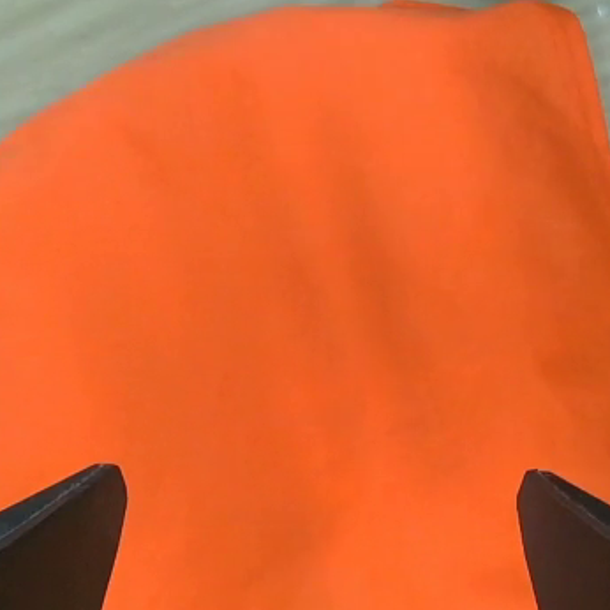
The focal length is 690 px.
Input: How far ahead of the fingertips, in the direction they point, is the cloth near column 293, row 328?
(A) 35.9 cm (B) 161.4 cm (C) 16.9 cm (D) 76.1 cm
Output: (C) 16.9 cm
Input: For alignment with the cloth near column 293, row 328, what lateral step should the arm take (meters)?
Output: left by 0.016 m
